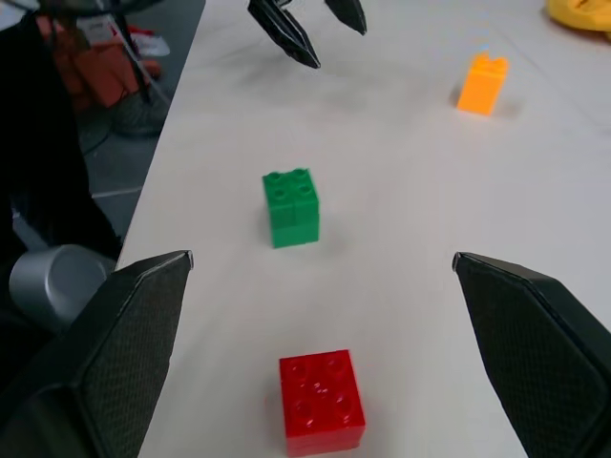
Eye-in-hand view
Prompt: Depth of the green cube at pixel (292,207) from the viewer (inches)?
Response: 8.8 in

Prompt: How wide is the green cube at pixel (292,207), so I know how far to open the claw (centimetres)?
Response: 3.0 cm

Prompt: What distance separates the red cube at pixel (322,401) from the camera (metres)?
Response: 0.147 m

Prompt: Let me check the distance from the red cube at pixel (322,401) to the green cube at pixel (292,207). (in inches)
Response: 4.4 in

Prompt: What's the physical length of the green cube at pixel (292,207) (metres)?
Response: 0.047 m

